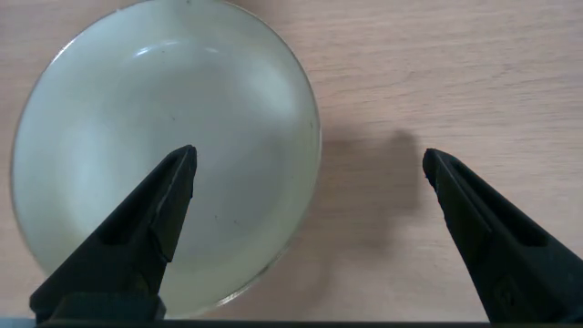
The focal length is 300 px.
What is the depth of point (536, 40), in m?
0.154
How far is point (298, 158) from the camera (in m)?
0.153
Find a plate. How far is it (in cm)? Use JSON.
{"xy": [178, 74], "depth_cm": 16.5}
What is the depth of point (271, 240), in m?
0.147
